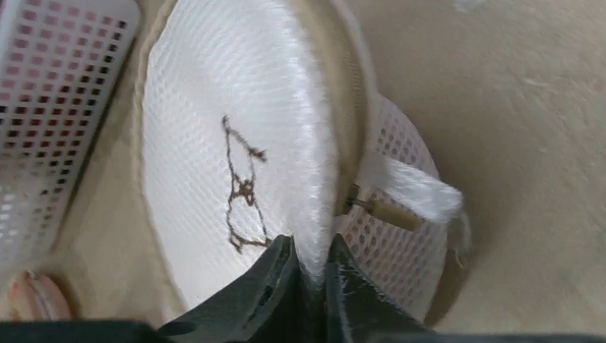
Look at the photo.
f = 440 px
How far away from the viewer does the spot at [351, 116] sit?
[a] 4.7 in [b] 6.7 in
a
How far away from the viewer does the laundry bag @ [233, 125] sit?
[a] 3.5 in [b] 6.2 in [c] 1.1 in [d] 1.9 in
b
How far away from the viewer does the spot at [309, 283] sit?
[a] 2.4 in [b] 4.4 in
b
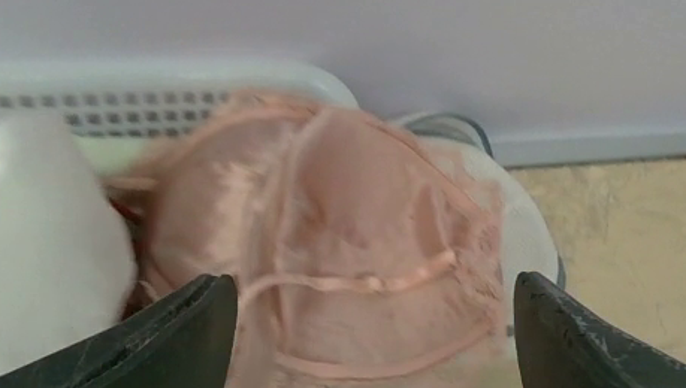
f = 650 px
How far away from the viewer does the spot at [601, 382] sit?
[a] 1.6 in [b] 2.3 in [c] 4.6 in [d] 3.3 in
d
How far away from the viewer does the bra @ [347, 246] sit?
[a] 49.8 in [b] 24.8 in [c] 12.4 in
c
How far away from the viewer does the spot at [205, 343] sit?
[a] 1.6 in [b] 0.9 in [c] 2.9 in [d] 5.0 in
d
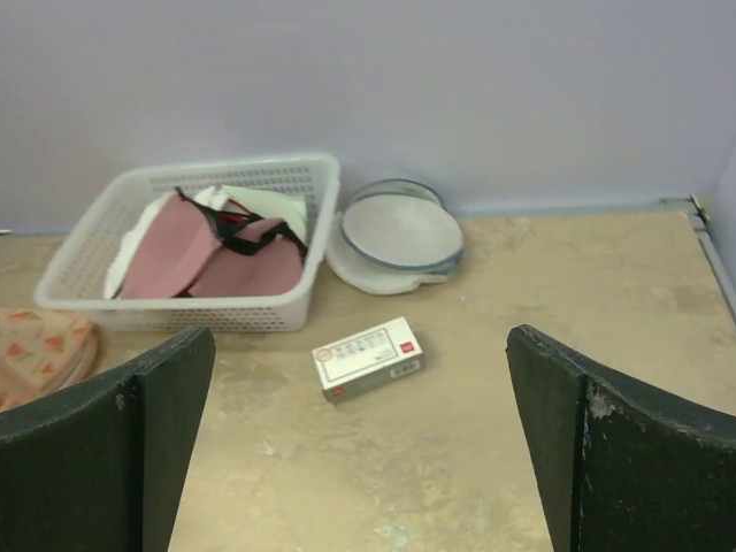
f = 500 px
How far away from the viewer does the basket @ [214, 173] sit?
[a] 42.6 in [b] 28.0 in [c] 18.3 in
b
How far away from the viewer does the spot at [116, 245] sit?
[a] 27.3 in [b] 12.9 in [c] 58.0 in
a
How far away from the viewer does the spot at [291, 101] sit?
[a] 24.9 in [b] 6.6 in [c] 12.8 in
a
